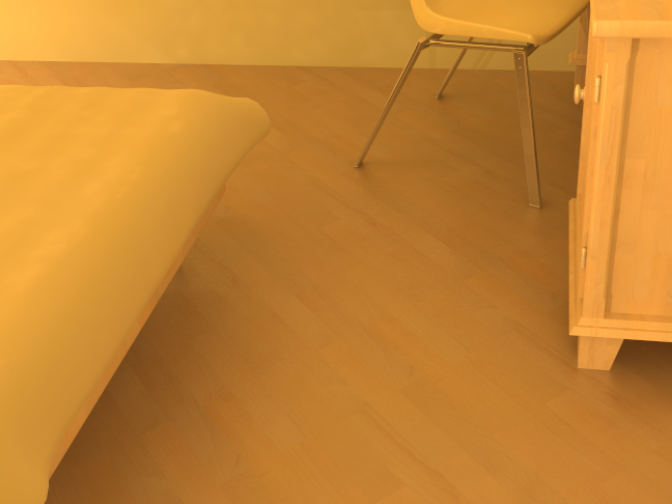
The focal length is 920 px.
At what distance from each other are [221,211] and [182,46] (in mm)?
1066

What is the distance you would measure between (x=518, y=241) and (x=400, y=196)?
36 centimetres

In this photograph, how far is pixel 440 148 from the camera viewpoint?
8.54ft

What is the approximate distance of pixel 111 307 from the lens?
4.92 ft

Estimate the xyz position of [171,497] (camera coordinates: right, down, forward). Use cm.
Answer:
(-28, 42, 161)

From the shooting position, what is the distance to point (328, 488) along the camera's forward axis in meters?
1.60

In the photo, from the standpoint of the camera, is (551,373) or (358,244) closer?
(551,373)

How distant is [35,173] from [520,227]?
113 centimetres

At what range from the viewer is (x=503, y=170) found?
2.47 meters

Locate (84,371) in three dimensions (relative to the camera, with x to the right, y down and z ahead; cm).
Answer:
(-38, 18, 142)

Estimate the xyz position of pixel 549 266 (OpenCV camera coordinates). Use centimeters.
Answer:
(49, 3, 209)

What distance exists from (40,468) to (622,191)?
1.03 m

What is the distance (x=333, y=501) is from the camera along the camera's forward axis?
1.58m

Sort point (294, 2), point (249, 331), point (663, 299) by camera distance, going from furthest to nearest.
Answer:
point (294, 2) → point (249, 331) → point (663, 299)

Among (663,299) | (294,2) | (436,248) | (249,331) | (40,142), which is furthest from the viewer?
(294,2)

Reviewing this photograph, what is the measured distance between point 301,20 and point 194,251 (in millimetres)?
1165

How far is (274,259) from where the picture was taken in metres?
2.20

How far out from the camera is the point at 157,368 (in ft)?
6.24

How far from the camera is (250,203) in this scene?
243 centimetres

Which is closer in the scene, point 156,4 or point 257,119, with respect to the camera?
point 257,119

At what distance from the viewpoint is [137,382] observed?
187 centimetres

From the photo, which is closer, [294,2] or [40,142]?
[40,142]

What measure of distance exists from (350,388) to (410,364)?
0.44 ft
